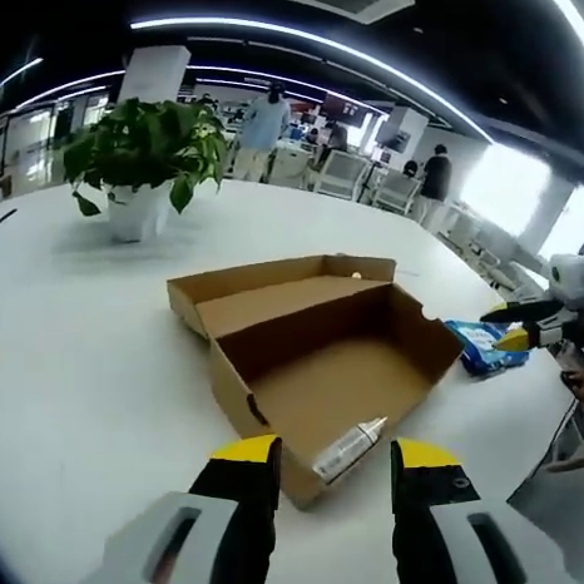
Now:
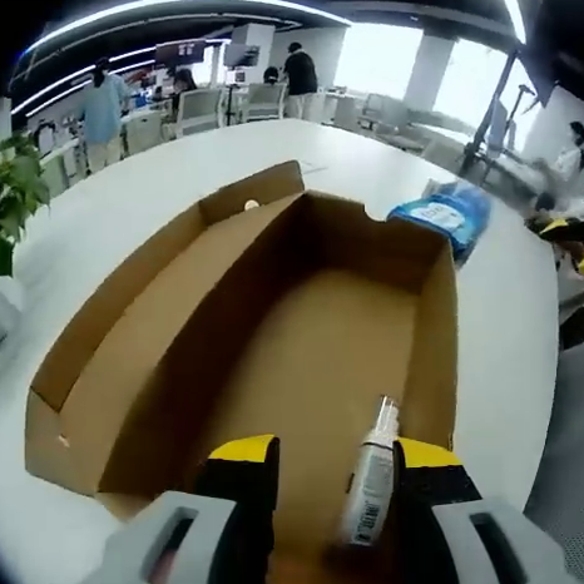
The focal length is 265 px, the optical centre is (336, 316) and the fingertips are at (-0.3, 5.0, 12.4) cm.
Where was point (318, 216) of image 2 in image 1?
[393, 302]
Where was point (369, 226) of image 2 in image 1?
[419, 320]
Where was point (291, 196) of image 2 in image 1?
[381, 281]
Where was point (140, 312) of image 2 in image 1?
[254, 296]
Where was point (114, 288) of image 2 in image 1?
[243, 275]
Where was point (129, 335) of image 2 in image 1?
[243, 303]
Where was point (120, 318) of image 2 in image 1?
[240, 293]
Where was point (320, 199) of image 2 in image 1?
[398, 292]
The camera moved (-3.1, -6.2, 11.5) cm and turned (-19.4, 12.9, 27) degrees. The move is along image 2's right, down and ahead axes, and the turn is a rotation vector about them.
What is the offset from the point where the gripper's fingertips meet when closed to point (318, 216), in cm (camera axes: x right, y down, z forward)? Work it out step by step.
Same point in image 1: (393, 302)
Lens distortion: too large to triangulate
Depth ≈ 25.6 cm
Right of the camera ≈ -1.8 cm
Down from the camera ≈ -10.3 cm
From the fingertips = (right, down, depth) − fingertips = (-1.8, -10.3, 25.6) − (-0.3, 5.0, 12.4) = (-1.5, -15.3, 13.2) cm
Between the fingers? no
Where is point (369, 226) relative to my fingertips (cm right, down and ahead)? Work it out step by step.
Same point in image 1: (419, 320)
Lens distortion: too large to triangulate
Depth ≈ 25.2 cm
Right of the camera ≈ 3.3 cm
Down from the camera ≈ -9.1 cm
From the fingertips = (right, down, depth) − fingertips = (3.3, -9.1, 25.2) − (-0.3, 5.0, 12.4) = (3.6, -14.1, 12.8) cm
Between the fingers? no
